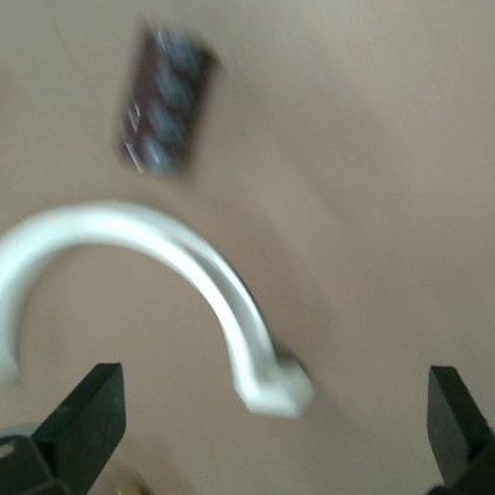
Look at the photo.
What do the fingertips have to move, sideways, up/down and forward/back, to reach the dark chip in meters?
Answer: 0.054 meters left, 0.098 meters up and 0.072 meters forward to reach the dark chip.
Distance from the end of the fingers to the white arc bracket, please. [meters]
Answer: Estimated at 0.139 meters.
